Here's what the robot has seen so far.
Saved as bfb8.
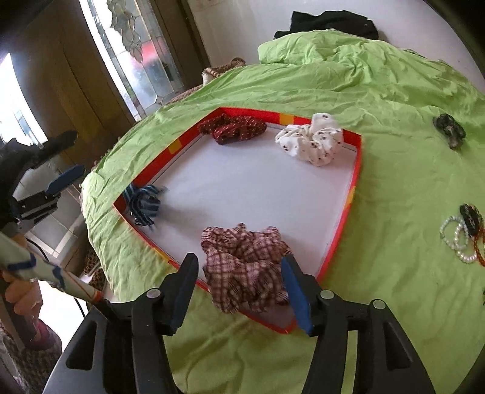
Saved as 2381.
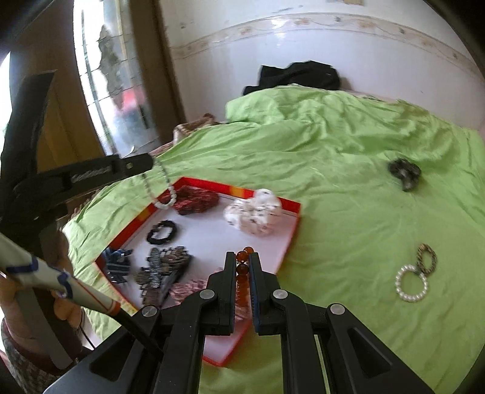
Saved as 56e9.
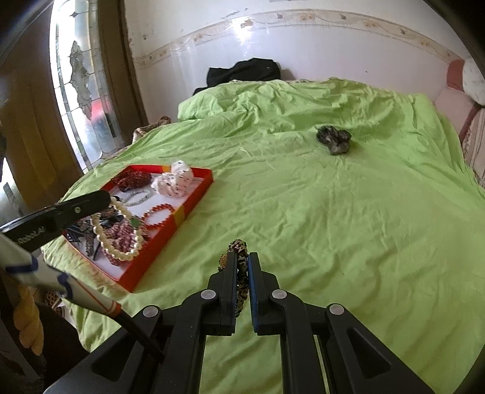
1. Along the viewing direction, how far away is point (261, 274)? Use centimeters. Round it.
10
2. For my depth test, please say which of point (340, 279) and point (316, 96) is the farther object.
point (316, 96)
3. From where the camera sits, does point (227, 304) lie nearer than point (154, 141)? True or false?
True.
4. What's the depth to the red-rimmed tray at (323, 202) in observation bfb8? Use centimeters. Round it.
19
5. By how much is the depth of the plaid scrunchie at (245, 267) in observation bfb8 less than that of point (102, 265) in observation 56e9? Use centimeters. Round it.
9
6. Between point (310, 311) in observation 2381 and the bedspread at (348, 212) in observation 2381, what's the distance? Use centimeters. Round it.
29
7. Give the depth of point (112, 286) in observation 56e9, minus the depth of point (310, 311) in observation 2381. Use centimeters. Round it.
12
